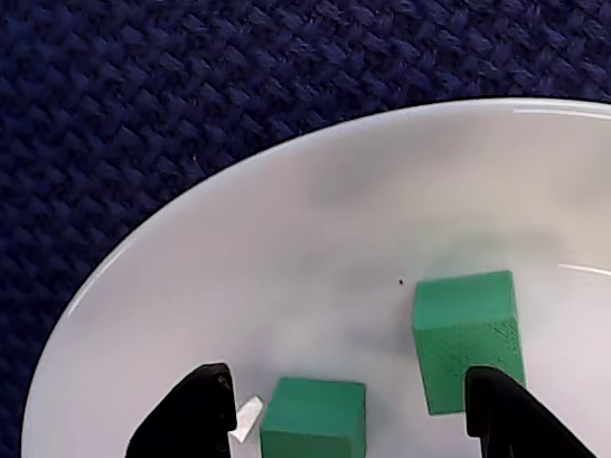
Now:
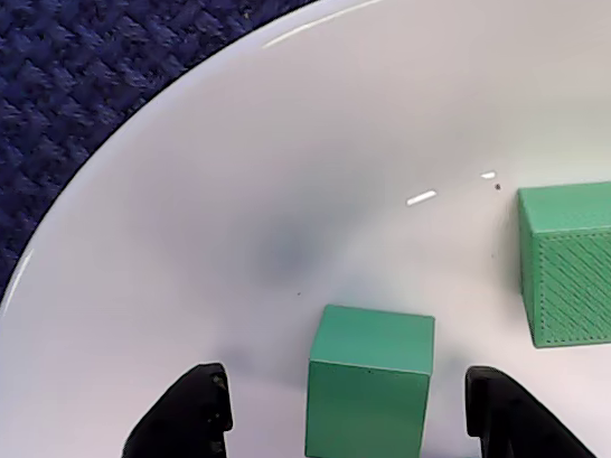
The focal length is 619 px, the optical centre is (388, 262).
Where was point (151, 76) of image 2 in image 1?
[129, 207]
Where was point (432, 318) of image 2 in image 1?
[363, 385]
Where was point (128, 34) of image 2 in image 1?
[106, 175]
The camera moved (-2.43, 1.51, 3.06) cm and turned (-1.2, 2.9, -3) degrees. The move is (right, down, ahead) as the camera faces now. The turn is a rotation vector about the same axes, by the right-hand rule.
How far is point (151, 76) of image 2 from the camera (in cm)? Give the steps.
In image 1: (129, 207)
Lens distortion: too large to triangulate
Estimated depth ≈ 10.2 cm
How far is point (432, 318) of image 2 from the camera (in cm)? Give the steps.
In image 1: (363, 385)
Lens distortion: small
Corrected for the turn = (363, 385) rotated by (1.2, -2.9, 3) degrees = (326, 370)
Shift in x = 326 - 432 = -106 px
Pixels from centre = 326 - 388 = -62 px
Depth = (focal length × move right - pixels from centre × move ahead) / shift = (619 × (-2.43) - (-62) × 3.06) / (-106) = (-1504.17 - (-189.72)) / (-106) = -1314.45 / (-106) = 12.4 cm
